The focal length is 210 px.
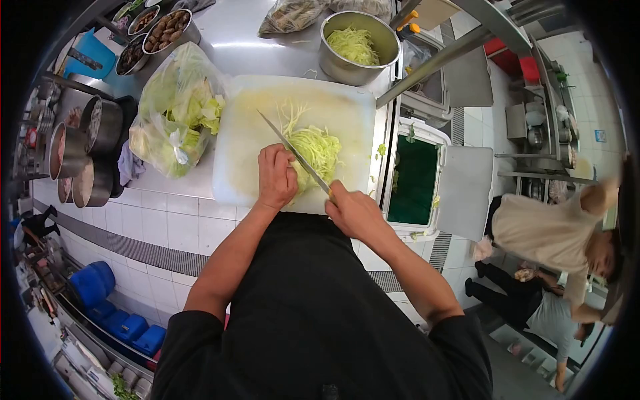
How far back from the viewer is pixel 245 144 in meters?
0.460

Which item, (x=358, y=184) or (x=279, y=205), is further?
(x=358, y=184)

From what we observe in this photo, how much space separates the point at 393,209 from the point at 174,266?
1680 mm

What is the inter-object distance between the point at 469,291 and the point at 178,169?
2.609m

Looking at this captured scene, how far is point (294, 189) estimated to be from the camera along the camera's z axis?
41.0 centimetres

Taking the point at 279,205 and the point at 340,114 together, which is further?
the point at 340,114

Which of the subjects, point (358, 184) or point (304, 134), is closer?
point (304, 134)

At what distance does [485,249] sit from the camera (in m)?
1.486

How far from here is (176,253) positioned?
1332mm

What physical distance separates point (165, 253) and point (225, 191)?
140.3 cm

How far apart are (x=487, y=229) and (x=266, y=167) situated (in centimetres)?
101.2

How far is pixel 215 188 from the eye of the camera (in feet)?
1.541

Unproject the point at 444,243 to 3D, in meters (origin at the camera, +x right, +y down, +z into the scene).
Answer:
(1.135, 0.338, 1.637)

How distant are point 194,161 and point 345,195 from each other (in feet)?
1.208

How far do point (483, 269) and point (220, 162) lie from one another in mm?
2437

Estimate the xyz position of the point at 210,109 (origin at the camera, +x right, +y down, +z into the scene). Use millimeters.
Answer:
(-275, -239, 412)

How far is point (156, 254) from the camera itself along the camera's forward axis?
4.231 feet

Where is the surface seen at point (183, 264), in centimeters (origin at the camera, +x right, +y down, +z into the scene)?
(-113.1, 47.1, 136.7)

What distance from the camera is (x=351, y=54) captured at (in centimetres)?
43.6

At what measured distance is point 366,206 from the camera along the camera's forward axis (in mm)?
360

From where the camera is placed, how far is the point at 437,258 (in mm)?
1677
